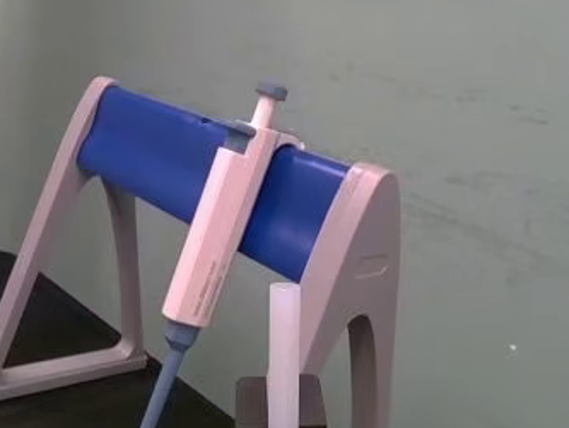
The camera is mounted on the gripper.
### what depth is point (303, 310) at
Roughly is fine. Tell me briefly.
Looks like 14 inches.

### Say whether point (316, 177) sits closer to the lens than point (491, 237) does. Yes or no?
yes

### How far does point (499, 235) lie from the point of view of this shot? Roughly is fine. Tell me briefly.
It's roughly 28 inches from the lens.

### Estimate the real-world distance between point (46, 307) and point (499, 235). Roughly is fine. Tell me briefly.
Close to 19 inches.

